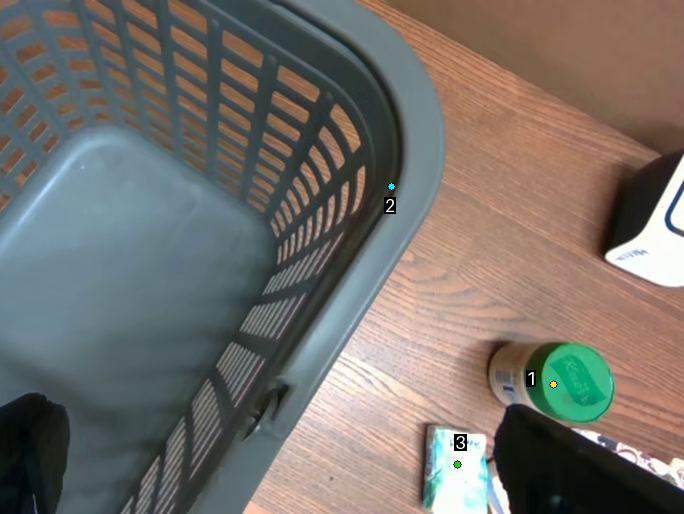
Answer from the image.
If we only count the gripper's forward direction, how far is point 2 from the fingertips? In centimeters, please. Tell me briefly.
Roughly 11.2 cm ahead of the tips.

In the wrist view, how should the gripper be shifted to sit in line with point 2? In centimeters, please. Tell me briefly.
Roughly 4.7 cm to the right and 1.5 cm up.

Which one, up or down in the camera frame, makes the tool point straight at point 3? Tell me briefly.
Direction: down.

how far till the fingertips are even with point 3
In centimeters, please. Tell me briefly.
Around 22.0 cm to go.

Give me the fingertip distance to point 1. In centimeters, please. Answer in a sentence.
The gap is 37.5 cm.

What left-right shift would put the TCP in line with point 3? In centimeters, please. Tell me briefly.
Probably 16.3 cm to the right.

